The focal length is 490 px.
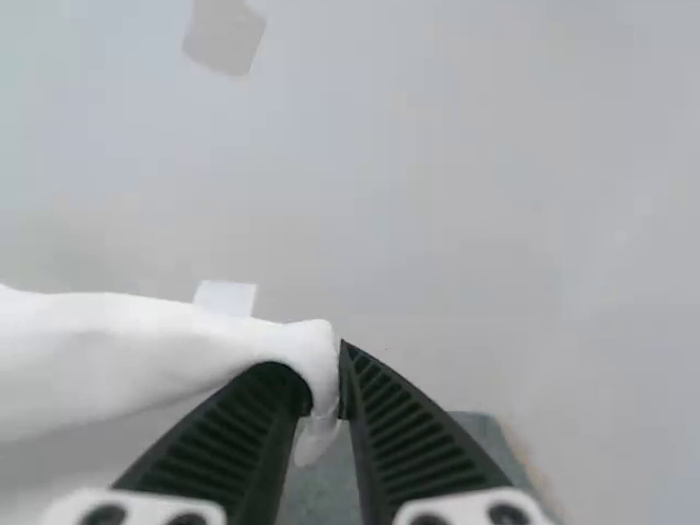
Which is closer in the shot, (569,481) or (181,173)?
(181,173)

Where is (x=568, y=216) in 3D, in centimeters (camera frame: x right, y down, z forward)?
(25.0, -5.6, 59.5)

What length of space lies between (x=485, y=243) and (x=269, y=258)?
0.840ft

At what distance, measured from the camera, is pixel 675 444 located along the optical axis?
49.1cm

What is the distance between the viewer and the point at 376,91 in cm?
49.7

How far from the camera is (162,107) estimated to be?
47.2 cm

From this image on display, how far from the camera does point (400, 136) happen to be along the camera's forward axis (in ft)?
1.71

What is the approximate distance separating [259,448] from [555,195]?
1.832 ft

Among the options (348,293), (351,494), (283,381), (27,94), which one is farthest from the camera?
(348,293)

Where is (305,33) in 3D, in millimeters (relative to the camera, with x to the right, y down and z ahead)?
(-51, -216, 465)

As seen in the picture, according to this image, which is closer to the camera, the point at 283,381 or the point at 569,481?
the point at 283,381

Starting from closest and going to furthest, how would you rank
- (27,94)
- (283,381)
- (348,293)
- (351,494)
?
(283,381)
(27,94)
(351,494)
(348,293)

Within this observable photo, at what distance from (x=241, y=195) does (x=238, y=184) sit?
0.039 feet

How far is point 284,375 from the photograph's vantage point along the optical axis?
0.12 meters

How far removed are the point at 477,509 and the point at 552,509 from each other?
61.9 centimetres

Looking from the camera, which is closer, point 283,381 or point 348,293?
point 283,381

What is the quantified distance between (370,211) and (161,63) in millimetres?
250

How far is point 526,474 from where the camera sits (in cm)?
62.6

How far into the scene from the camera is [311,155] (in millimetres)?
515

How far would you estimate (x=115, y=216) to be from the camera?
1.649 ft

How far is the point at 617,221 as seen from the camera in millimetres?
601

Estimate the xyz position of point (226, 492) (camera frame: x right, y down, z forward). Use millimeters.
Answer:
(-22, 38, 81)
